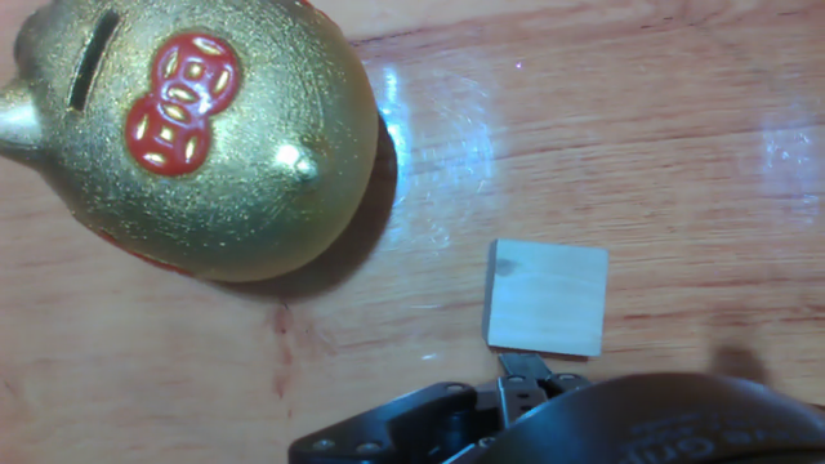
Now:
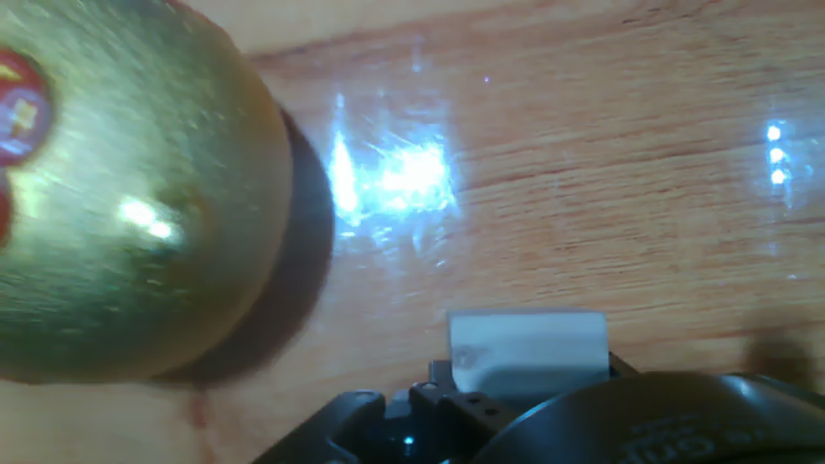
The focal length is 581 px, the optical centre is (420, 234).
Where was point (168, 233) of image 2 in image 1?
[308, 167]
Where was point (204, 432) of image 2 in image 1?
[284, 336]
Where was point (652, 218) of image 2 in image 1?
[655, 188]
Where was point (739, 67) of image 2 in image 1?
[734, 68]
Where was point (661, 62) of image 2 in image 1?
[671, 61]
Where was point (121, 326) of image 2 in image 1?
[267, 233]
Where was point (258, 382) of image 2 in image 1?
[332, 301]
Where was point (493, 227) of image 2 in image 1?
[525, 189]
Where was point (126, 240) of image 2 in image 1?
[281, 171]
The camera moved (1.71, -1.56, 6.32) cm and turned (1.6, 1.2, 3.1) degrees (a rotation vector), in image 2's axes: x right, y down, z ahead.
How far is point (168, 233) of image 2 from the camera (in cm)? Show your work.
In image 1: (308, 167)
Lens distortion: small
With the camera's turn undone = (308, 167) rotated by (-1.6, -1.2, -3.1) degrees = (293, 190)
Parallax in x = 293 - 168 = 125 px
Pixels from centre = 293 - 420 = -127 px
Depth = (focal length · move right - pixels from centre · move ahead) / parallax = (581 · 1.71 - (-127) · 6.32) / 125 = (993.51 - (-802.64)) / 125 = 1796.15 / 125 = 14.4 cm
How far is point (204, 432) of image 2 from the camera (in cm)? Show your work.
In image 1: (284, 336)
Lens distortion: small
With the camera's turn undone = (284, 336) rotated by (-1.6, -1.2, -3.1) degrees = (277, 361)
Parallax in x = 277 - 204 = 73 px
Pixels from centre = 277 - 420 = -143 px
Depth = (focal length · move right - pixels from centre · move ahead) / parallax = (581 · 1.71 - (-143) · 6.32) / 73 = (993.51 - (-903.76)) / 73 = 1897.27 / 73 = 26.0 cm
